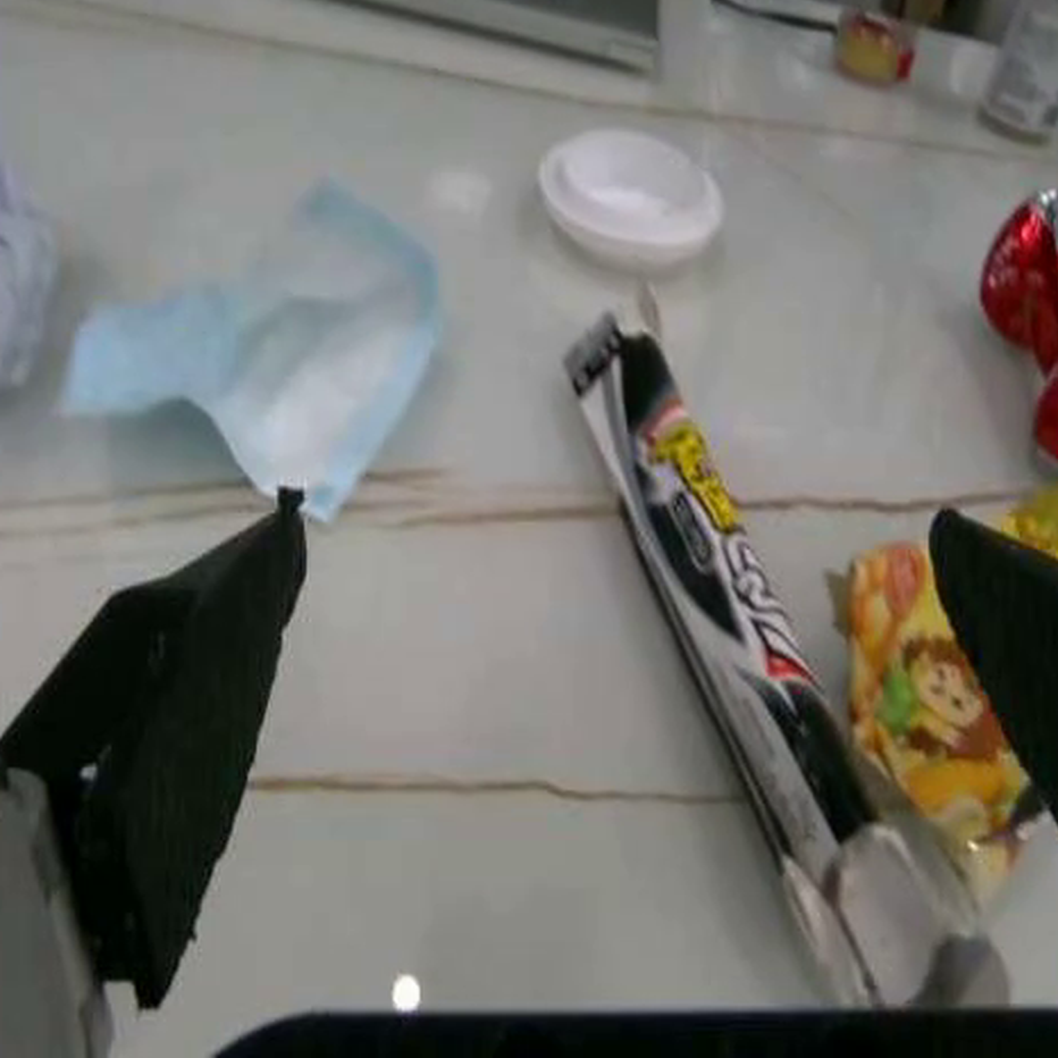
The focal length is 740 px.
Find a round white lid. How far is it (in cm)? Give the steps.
Pixel: (627, 196)
Edge pixels: (561, 141), (697, 254)
Size in the image = √((697 − 561)² + (254 − 141)²) = 177 px
True size ≈ 9.2 cm
Depth = focal length × true size ÷ size in the image = 740 × 9.2 ÷ 177 = 38.5 cm
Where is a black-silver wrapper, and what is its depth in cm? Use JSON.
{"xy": [729, 571], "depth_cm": 21.2}
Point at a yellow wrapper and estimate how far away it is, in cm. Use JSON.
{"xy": [922, 718], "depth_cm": 20.7}
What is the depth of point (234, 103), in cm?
40.3
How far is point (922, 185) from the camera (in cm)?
47.1
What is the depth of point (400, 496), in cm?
25.4
